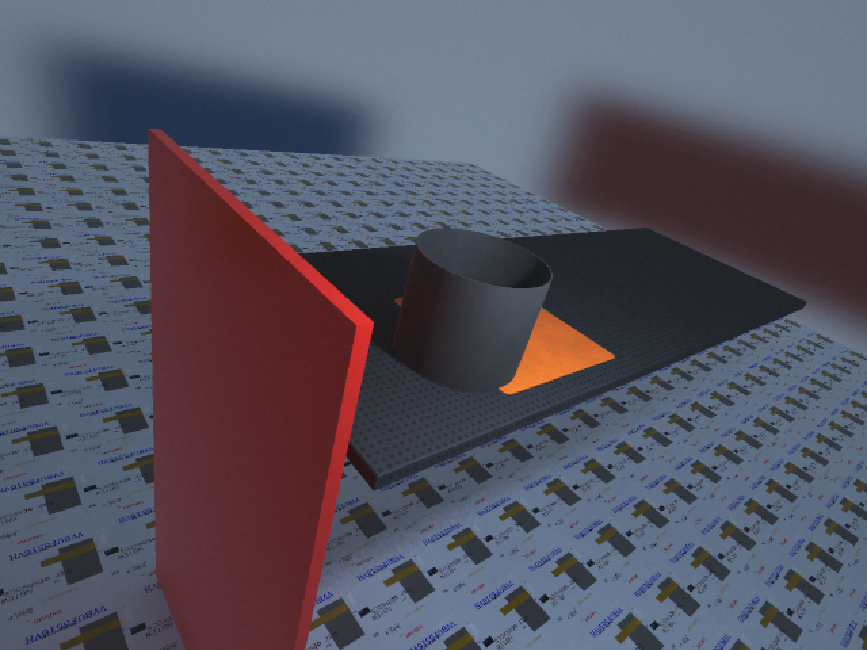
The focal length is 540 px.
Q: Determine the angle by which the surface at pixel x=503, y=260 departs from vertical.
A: 0 deg
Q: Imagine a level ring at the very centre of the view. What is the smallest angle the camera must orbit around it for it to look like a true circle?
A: 62 deg
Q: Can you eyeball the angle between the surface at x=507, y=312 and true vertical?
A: 0 deg
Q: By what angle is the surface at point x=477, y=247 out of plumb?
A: 0 deg
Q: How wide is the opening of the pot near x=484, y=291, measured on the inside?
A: 23 cm
